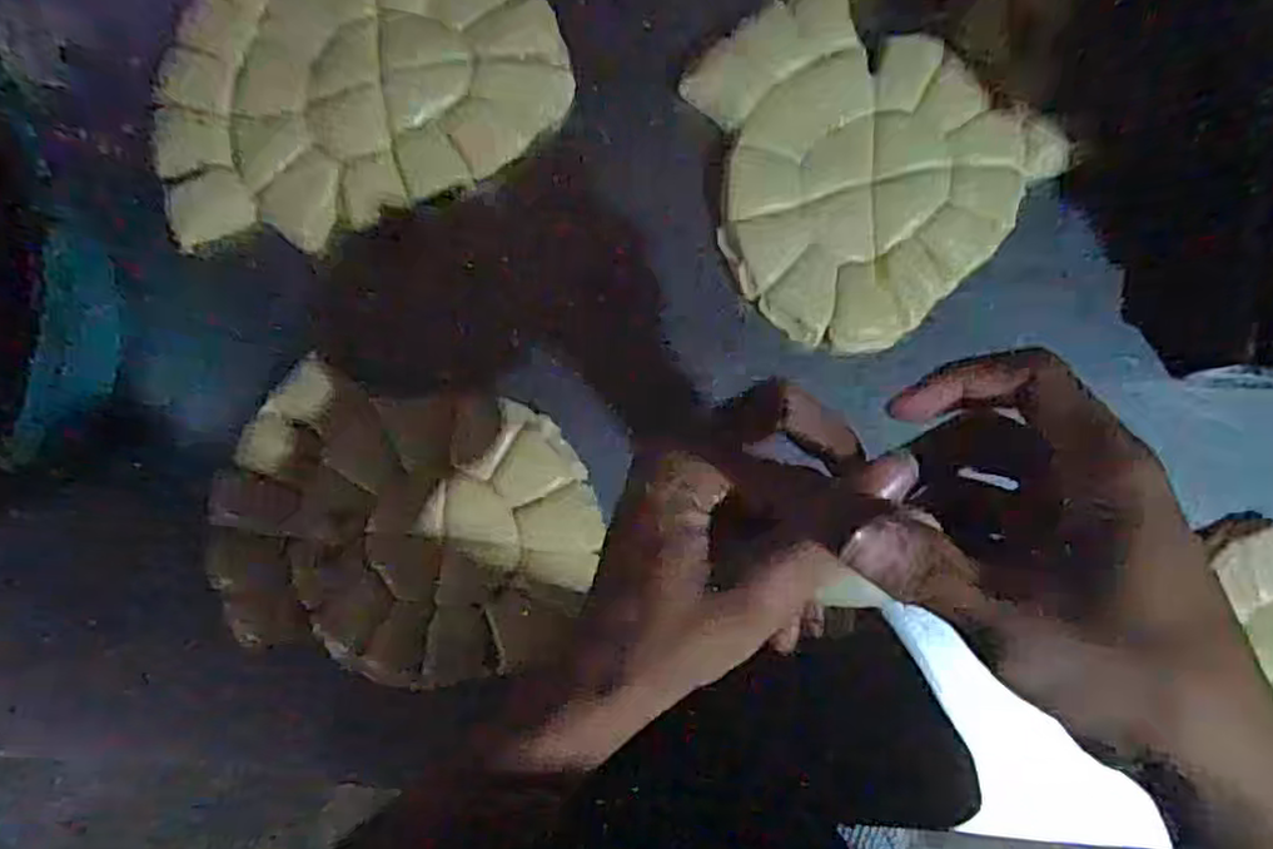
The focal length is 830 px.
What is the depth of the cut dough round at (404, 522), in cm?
47.3
